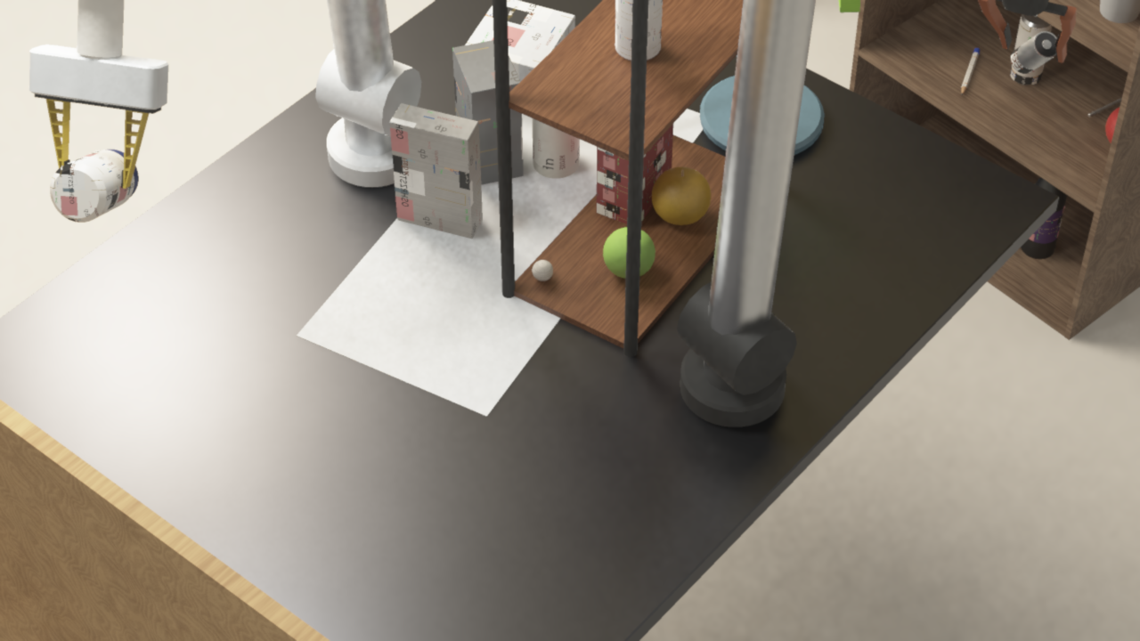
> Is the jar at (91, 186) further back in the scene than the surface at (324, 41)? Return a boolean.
False
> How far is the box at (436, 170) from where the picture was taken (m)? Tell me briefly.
It's roughly 2.74 metres from the lens.
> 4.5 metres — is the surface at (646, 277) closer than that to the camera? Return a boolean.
True
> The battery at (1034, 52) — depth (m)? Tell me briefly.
Maybe 2.56 metres.
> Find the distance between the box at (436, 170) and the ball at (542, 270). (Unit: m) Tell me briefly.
Somewhere around 0.18 metres.
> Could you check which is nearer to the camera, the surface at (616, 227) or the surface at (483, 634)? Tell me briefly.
It looks like the surface at (483, 634) is nearer.
